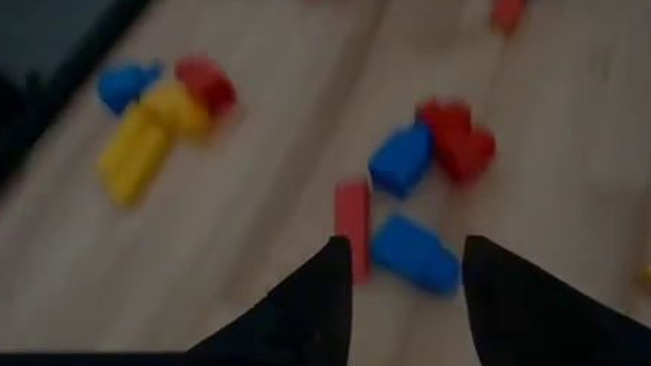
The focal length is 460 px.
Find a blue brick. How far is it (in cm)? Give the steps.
Location: (400, 161)
Endpoints: (378, 189), (430, 128)
Size in pixels = sqrt((430 - 378)^2 + (189 - 128)^2) = 80 px
Physical size: about 6.1 cm
Depth = focal length * physical size / size in pixels = 460 * 6.1 / 80 = 35.1 cm
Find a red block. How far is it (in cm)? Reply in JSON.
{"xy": [353, 191], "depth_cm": 35.1}
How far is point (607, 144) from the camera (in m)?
0.358
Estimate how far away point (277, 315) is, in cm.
6.8
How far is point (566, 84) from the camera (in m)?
0.390
